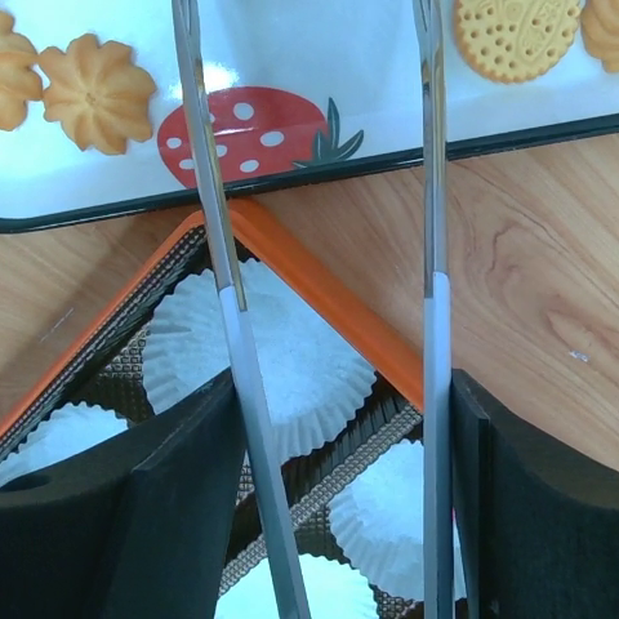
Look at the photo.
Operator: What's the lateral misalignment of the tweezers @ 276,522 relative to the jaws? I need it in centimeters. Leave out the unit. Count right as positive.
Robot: -1.5
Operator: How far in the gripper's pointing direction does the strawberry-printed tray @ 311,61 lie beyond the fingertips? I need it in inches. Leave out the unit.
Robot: 5.2
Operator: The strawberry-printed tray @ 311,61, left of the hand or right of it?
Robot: left
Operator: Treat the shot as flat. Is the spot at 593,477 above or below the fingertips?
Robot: below
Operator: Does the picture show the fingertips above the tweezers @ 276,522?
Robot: yes
